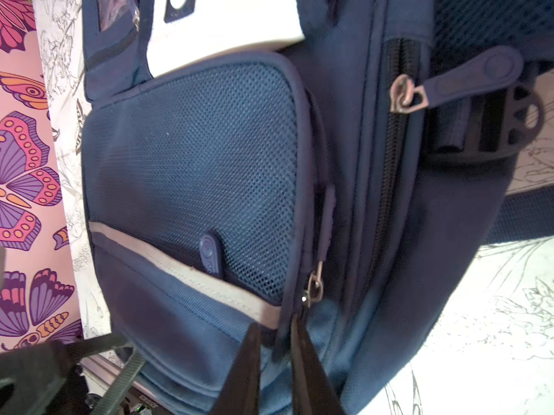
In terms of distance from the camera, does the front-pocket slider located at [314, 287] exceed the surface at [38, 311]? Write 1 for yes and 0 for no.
0
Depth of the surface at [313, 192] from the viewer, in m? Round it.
It's about 0.09 metres away.
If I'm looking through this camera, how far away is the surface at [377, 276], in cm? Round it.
Roughly 11 centimetres from the viewpoint.
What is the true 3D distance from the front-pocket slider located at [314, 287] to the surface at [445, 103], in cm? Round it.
About 9 centimetres apart.
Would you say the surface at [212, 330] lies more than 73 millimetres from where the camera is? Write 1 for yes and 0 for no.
1
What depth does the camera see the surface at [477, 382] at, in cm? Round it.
15 centimetres from the camera.
